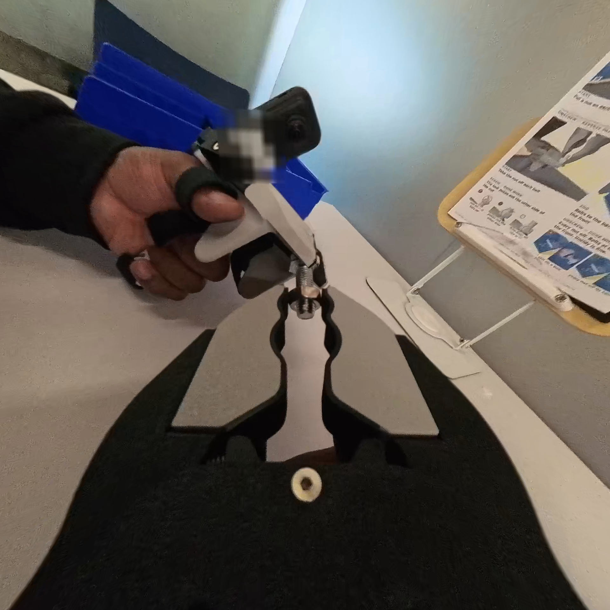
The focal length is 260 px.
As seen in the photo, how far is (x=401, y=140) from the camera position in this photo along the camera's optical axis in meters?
0.64

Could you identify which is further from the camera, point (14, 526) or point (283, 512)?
point (14, 526)

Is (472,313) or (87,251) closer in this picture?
(87,251)

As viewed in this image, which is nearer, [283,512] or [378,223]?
[283,512]

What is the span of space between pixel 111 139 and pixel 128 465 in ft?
0.69

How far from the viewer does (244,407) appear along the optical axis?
66 mm

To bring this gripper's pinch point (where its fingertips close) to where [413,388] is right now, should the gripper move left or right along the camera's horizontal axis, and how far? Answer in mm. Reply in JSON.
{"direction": "right", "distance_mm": 31}

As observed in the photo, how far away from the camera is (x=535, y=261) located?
37.8cm

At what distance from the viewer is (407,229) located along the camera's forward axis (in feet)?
2.03

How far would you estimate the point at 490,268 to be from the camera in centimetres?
49.0

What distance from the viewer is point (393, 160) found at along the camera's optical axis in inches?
25.68

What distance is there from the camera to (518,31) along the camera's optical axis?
1.540ft

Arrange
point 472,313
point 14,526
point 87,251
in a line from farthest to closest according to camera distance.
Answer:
point 472,313
point 87,251
point 14,526

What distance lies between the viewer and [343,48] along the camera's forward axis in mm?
786

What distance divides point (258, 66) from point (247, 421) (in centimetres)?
144.8

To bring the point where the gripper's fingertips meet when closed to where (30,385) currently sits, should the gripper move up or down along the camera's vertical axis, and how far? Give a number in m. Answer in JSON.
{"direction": "down", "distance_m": 0.052}

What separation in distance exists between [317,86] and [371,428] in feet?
3.65

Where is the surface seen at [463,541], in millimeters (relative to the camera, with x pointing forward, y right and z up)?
(42, 26, -39)

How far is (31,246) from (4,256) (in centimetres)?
1.8

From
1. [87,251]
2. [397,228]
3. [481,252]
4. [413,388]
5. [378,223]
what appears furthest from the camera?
[378,223]

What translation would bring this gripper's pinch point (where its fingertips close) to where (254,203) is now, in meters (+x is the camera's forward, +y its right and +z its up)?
(-0.008, -0.026, 0.043)

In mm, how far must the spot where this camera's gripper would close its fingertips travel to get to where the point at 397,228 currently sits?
575

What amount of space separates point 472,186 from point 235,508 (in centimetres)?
57.5

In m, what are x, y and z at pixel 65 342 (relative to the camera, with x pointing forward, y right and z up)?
(0.154, -0.144, -0.023)

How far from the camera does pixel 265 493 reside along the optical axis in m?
0.05

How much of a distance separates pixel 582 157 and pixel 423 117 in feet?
1.13

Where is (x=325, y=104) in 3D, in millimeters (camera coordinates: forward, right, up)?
(834, 68, 653)
